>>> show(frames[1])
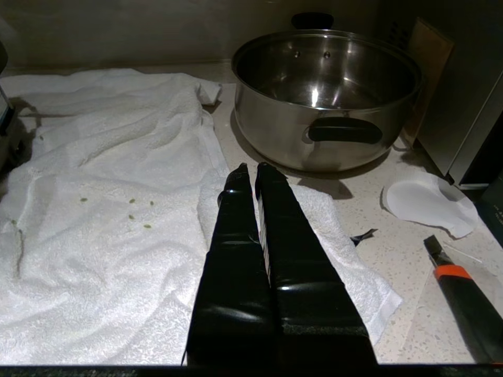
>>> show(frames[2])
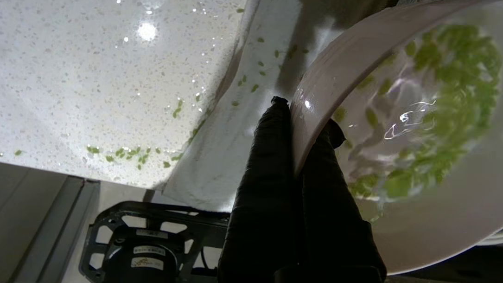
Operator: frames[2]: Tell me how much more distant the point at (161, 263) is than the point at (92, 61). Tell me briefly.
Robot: The point at (161, 263) sits 6.7cm further back.
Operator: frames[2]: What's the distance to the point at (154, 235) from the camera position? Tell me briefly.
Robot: I'd say 39.9cm.
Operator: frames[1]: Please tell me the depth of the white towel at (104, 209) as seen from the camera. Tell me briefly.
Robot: Roughly 38.9cm from the viewpoint.
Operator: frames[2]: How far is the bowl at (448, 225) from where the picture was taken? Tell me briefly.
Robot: 15.2cm from the camera.
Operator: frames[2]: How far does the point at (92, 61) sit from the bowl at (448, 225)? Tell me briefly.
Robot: Just about 33.7cm.
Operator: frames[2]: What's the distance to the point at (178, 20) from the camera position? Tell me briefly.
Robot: About 30.9cm from the camera.
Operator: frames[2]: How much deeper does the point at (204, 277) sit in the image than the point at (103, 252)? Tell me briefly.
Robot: The gap is 7.5cm.
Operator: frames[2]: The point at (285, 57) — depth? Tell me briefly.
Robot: Approximately 34.2cm.
